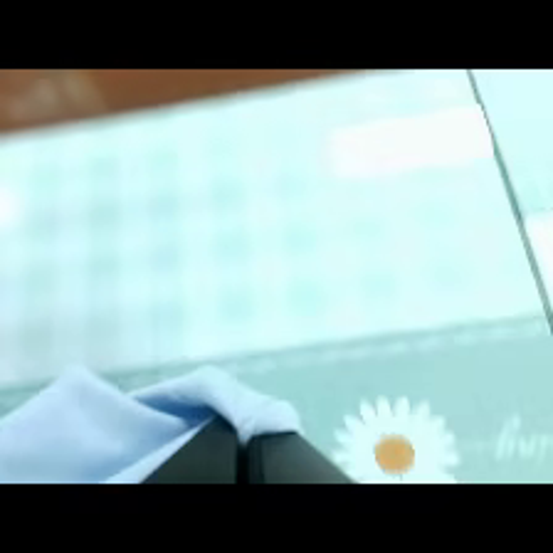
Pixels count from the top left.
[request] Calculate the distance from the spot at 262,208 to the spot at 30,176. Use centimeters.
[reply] 32.1 centimeters
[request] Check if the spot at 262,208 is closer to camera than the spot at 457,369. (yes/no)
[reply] No
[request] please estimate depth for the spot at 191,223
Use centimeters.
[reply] 69.8 centimeters
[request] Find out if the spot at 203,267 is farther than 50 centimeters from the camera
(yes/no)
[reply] Yes
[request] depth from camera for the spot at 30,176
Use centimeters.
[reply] 76.0 centimeters
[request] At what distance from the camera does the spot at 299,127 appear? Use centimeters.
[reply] 72.9 centimeters
